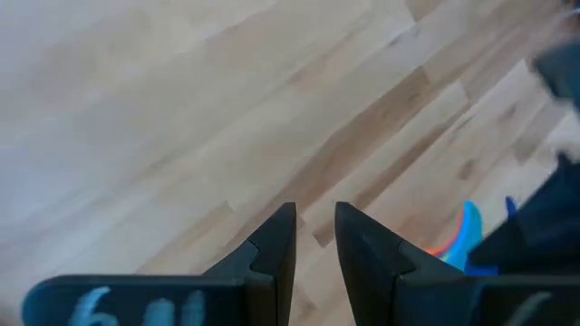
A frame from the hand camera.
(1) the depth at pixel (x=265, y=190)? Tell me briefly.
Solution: 27 centimetres or so.
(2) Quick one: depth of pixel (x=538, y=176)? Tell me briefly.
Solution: It's about 46 centimetres away.
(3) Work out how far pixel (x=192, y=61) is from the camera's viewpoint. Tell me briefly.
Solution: Pixel (x=192, y=61) sits about 24 centimetres away.
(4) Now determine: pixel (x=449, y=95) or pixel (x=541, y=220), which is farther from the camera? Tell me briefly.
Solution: That would be pixel (x=449, y=95).
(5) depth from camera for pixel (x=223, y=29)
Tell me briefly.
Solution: About 25 centimetres from the camera.
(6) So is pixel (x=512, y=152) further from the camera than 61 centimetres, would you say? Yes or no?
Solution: No
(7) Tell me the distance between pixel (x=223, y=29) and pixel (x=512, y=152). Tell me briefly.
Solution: Best guess: 44 centimetres.
